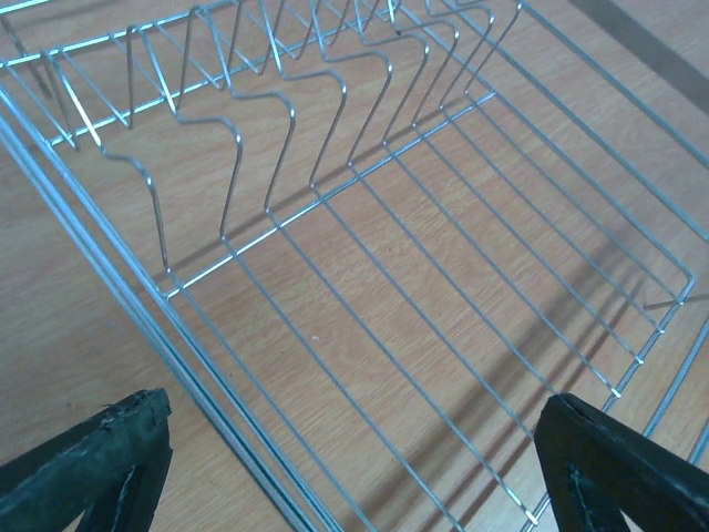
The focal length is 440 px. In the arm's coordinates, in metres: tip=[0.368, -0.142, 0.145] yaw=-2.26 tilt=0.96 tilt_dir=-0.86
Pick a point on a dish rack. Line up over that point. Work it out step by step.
Dish rack: pixel (392, 257)
Going straight down, the gripper lands at: (289, 456)
Offset right in the image: about 0.056 m
Offset up in the image: about 0.119 m
Image right, in the arm's axes = (cos(yaw), sin(yaw)) = (cos(-2.26), sin(-2.26)) = (-0.636, -0.772)
Image up, in the arm's axes = (-sin(yaw), cos(yaw)) = (0.772, -0.636)
Move = offset right * image right + offset up * image up = 0.056 * (-0.636, -0.772) + 0.119 * (0.772, -0.636) = (0.056, -0.119) m
Goal = tip + move = (0.368, -0.142) + (0.056, -0.119) = (0.424, -0.261) m
Distance to move = sqrt(0.056^2 + (-0.119)^2) = 0.132 m
Already lined up (within 0.02 m)? 0.132 >= 0.02, so no
